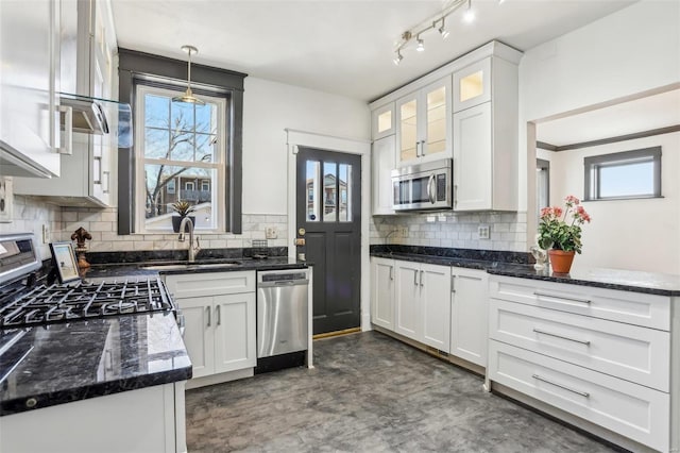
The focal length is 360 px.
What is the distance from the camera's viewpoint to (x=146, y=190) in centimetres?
315

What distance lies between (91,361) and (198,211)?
8.80 feet

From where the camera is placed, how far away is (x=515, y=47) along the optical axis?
2930mm

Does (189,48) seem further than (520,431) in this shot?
Yes

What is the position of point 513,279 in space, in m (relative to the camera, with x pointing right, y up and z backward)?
(1.18, -0.36, -2.46)

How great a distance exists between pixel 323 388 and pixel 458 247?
186cm

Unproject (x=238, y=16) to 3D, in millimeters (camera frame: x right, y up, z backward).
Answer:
(-701, 1449, -2500)

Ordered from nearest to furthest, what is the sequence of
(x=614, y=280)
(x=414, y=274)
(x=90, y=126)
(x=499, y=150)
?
1. (x=90, y=126)
2. (x=614, y=280)
3. (x=499, y=150)
4. (x=414, y=274)

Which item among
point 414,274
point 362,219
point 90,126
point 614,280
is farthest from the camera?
point 362,219

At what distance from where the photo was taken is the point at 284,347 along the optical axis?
2990 millimetres

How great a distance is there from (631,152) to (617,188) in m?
0.47

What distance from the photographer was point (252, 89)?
3.54 metres

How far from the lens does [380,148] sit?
13.4 ft

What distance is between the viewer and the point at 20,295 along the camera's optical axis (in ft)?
4.95

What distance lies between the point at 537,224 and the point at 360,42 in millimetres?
2128

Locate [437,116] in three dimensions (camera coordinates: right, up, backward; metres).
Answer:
(0.91, 1.03, -3.40)

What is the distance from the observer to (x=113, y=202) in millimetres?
2896

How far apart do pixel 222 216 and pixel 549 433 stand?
2998 mm

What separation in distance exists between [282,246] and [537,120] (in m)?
2.54

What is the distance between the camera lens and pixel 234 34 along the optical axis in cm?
274

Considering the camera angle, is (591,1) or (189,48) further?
(189,48)

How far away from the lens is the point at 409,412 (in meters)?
2.37

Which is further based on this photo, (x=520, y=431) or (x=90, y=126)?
(x=520, y=431)
